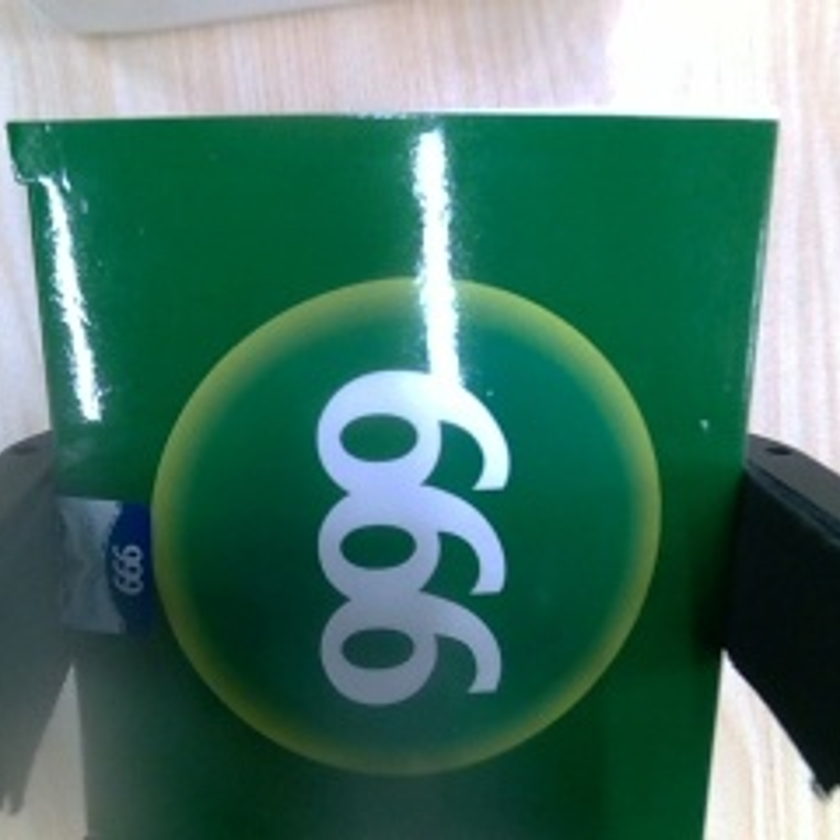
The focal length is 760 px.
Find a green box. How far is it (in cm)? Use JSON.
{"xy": [400, 313], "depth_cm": 7.6}
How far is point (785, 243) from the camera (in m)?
0.20
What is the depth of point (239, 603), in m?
0.08
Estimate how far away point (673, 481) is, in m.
0.08
